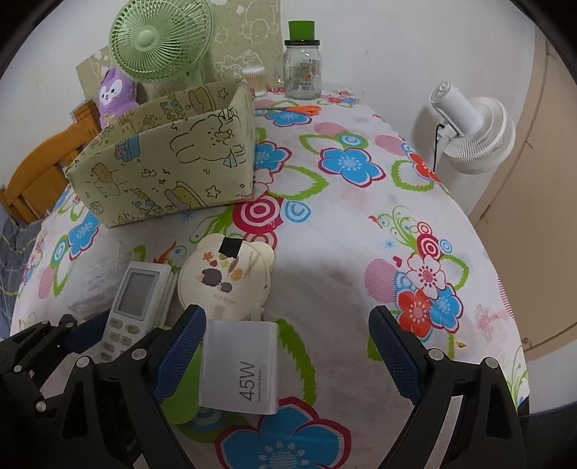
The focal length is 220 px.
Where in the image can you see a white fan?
(472, 133)

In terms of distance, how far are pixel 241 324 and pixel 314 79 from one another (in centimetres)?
45.6

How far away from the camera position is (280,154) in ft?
0.865

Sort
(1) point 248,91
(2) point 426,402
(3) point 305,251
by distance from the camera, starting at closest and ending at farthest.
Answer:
(2) point 426,402 < (3) point 305,251 < (1) point 248,91

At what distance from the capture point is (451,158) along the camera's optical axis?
47.7 cm

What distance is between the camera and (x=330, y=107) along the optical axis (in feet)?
1.206

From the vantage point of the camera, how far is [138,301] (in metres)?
0.130

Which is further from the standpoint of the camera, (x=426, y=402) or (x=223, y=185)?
(x=223, y=185)

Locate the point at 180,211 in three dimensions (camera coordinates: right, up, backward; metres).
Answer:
(-0.108, 0.037, -0.207)

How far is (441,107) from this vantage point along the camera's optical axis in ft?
1.282

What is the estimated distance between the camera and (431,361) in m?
0.061

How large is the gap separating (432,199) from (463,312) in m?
0.133

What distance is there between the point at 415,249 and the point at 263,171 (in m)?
0.181

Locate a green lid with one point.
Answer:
[302,30]

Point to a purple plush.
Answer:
[117,94]

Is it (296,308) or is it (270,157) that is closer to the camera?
(296,308)

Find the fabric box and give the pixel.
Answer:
(169, 166)

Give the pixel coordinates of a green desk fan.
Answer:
(160, 39)

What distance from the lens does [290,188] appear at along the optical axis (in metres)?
0.224

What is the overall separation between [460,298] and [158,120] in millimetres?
411

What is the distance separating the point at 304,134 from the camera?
29.5 centimetres

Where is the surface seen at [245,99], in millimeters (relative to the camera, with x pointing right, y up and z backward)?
(-40, 145, -180)
